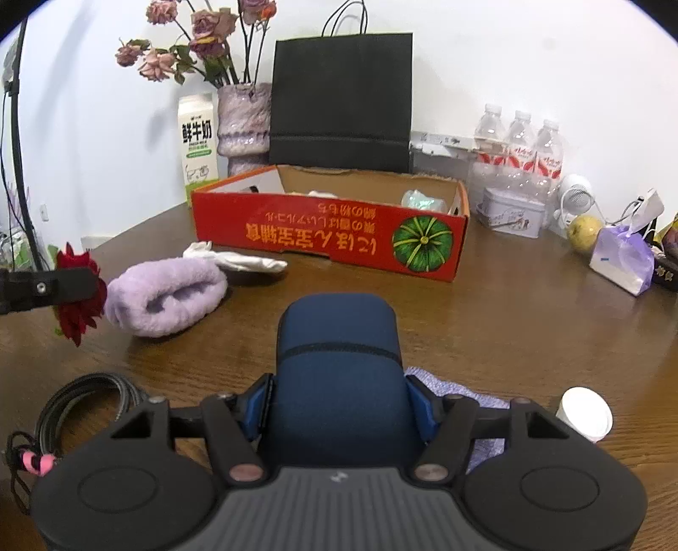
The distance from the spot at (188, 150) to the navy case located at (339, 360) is 576 millimetres.
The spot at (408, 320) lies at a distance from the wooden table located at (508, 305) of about 110 millimetres.
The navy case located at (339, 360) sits 123 millimetres from the camera.
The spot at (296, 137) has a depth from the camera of 502 millimetres.
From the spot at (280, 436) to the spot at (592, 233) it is 535 millimetres.
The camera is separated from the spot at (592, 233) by 378 millimetres.
